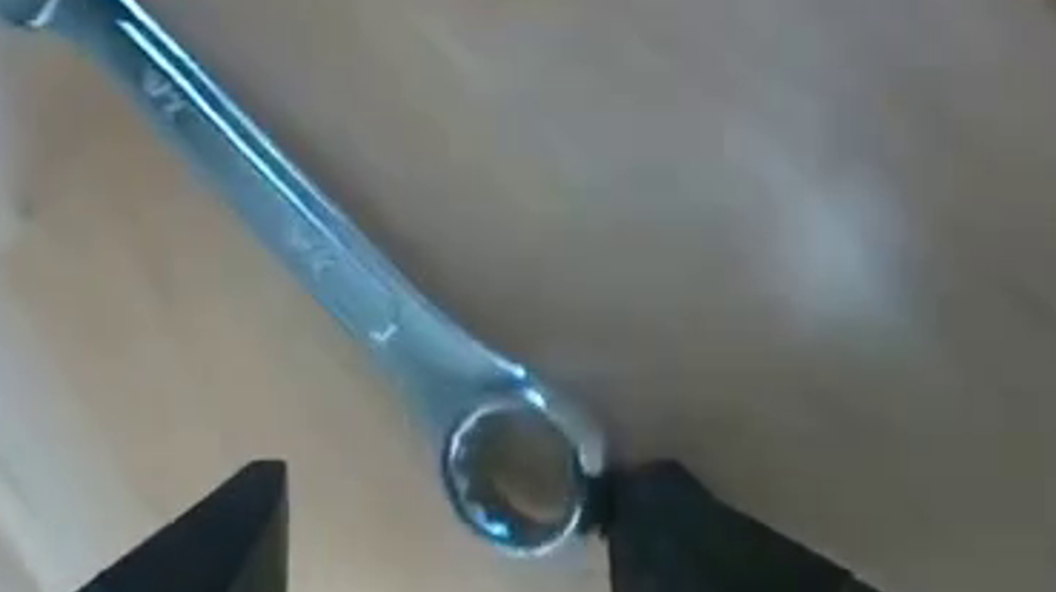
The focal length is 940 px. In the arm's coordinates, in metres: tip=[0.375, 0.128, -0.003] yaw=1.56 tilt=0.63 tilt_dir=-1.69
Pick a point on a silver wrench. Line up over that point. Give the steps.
Silver wrench: pixel (476, 396)
Where the gripper would land: (510, 489)
Gap right in the picture ≈ -0.005 m
Gap up in the picture ≈ 0.012 m
Picture right, in the arm's axes = (cos(yaw), sin(yaw)) = (cos(1.56), sin(1.56)) = (0.011, 1.000)
Picture up, in the arm's axes = (-sin(yaw), cos(yaw)) = (-1.000, 0.011)
Move = gap right × picture right + gap up × picture up = -0.005 × (0.011, 1.000) + 0.012 × (-1.000, 0.011) = (-0.012, -0.005) m
New position = tip + move = (0.375, 0.128) + (-0.012, -0.005) = (0.363, 0.123) m
Length of the move = √((-0.012)² + (-0.005)²) = 0.013 m
Lined up already (within 0.02 m)? 0.013 < 0.02, so yes
